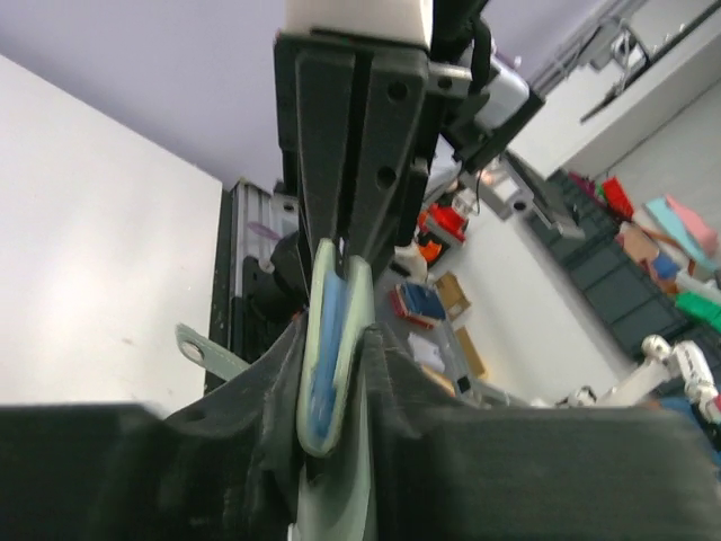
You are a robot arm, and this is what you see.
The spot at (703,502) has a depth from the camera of 0.029 m.
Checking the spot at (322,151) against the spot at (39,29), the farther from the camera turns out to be the spot at (39,29).
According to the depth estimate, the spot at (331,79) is 0.163 m from the camera.
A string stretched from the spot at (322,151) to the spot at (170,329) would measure 0.389 m.
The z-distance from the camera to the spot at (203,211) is 0.677 m.
